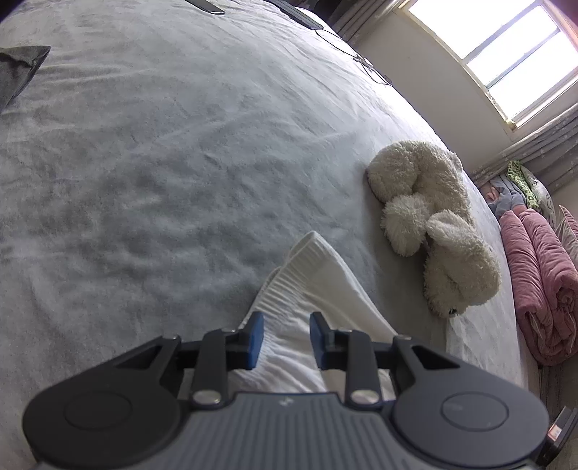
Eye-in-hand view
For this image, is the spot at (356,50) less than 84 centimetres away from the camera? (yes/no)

no

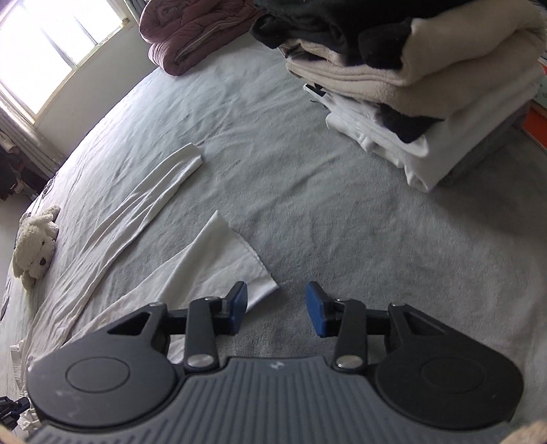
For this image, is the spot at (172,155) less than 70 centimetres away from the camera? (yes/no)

yes

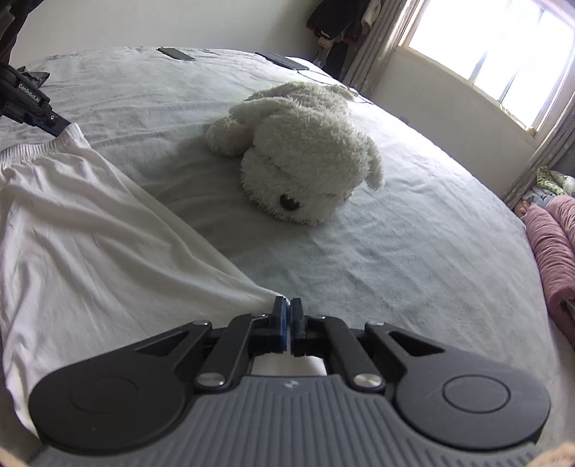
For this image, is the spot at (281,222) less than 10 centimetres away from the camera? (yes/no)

no

